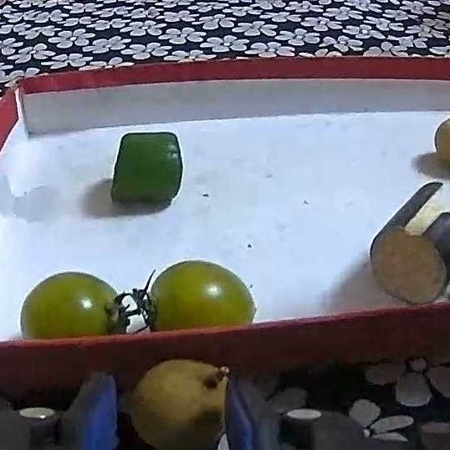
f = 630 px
Panning which way, right or left, would be a mistake if you want the green chunk centred in the shot?
right
If I push the green chunk from its left side, will it move toward the centre or away from the centre of the photo?
toward the centre
